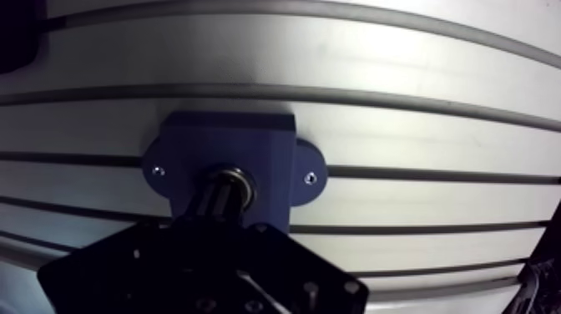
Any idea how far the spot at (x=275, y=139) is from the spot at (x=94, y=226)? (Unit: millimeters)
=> approx. 179 mm
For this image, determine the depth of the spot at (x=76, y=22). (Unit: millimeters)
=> approx. 163 mm
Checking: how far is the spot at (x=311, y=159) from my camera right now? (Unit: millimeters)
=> approx. 192 mm
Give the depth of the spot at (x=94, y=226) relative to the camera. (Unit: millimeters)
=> approx. 235 mm
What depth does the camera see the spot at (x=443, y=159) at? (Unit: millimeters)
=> approx. 199 mm
